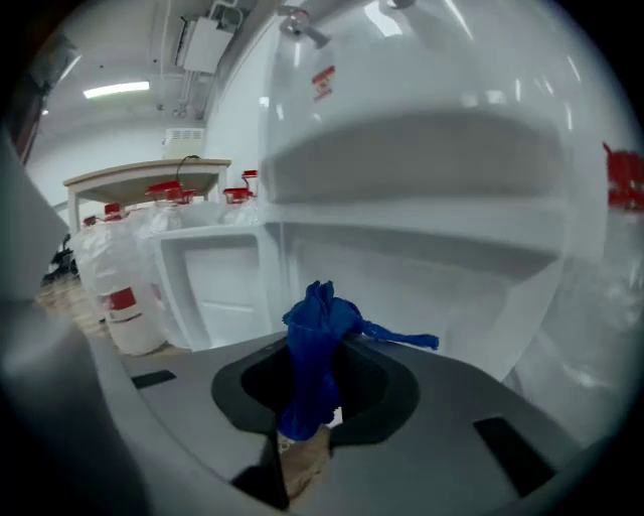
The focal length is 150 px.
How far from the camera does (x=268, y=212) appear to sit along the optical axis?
20.4 centimetres

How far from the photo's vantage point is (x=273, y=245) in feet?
0.748

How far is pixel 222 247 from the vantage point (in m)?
0.252

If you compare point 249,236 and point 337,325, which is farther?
point 249,236

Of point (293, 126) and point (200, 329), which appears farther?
point (200, 329)

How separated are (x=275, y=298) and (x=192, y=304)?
0.839ft

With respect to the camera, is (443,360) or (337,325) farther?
(337,325)

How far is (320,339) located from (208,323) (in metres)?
0.409

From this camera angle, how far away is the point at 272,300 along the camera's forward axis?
26.2 cm

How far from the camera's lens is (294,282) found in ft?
0.814

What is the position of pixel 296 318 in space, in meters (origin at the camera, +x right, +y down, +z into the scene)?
(-0.017, 0.042, 0.095)

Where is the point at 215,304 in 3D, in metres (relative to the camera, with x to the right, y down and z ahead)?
(-0.252, 0.118, 0.308)

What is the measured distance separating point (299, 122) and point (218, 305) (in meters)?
0.386

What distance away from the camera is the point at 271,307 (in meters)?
0.267

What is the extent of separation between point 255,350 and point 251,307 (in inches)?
10.45

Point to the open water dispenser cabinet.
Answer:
[432, 267]

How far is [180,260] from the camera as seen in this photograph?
274mm

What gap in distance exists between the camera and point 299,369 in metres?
0.078

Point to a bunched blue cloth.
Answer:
[317,329]
